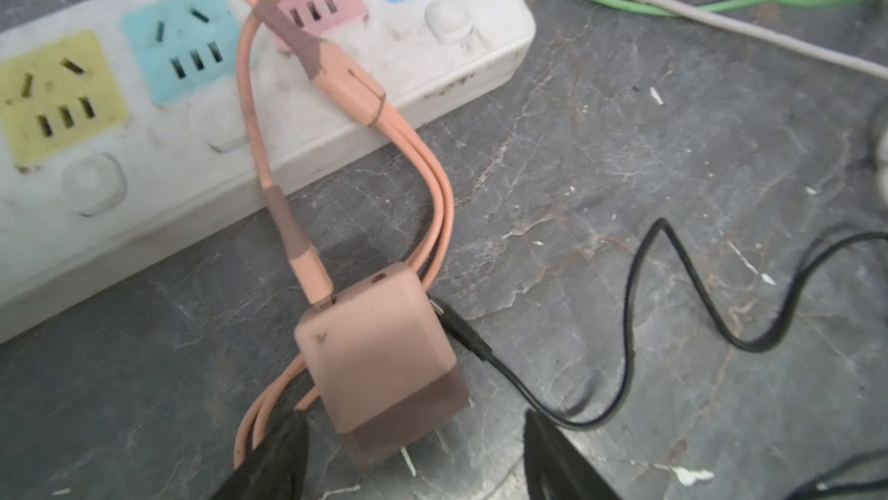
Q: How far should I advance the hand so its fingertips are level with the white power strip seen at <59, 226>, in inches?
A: 1.1
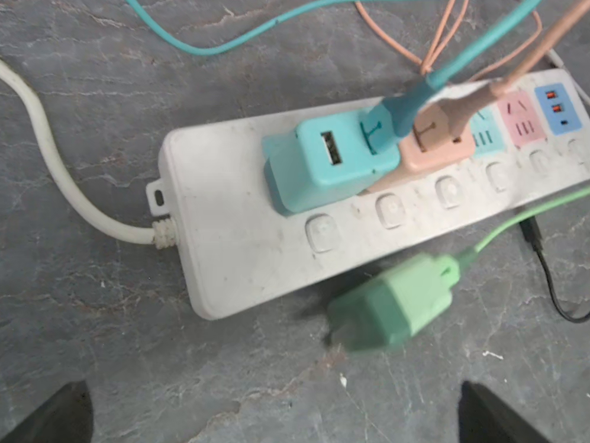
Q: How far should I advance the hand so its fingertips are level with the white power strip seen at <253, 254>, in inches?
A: 3.0
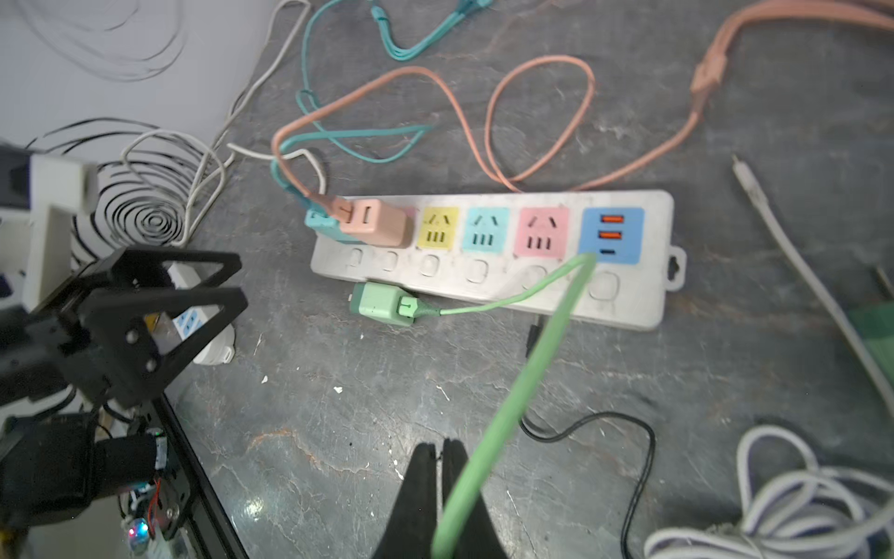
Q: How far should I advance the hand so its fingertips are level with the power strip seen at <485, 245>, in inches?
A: 6.2
